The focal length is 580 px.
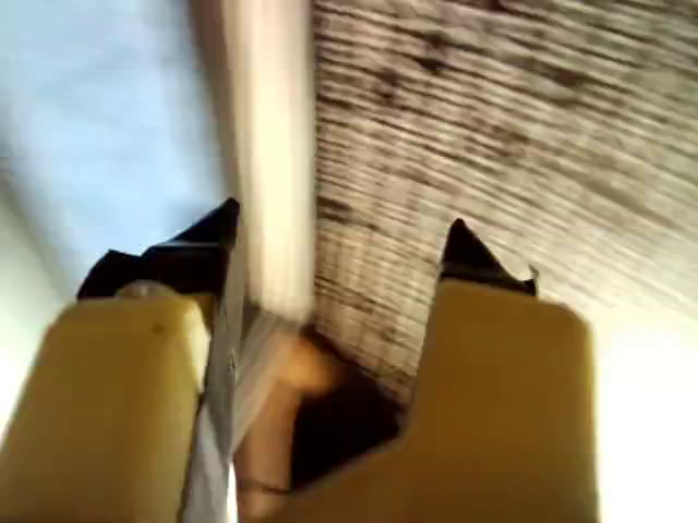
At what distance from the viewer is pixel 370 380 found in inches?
41.41
